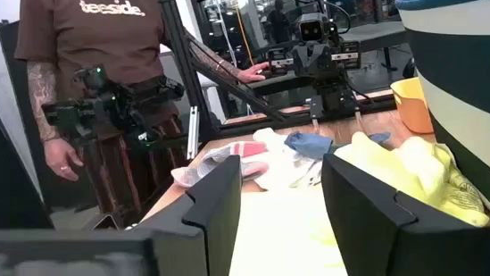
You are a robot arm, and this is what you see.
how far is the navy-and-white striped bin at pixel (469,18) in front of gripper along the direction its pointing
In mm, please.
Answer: about 113 millimeters
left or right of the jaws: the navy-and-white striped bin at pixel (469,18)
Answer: right
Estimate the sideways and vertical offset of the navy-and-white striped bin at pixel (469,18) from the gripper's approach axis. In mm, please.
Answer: 134 millimeters right, 49 millimeters up
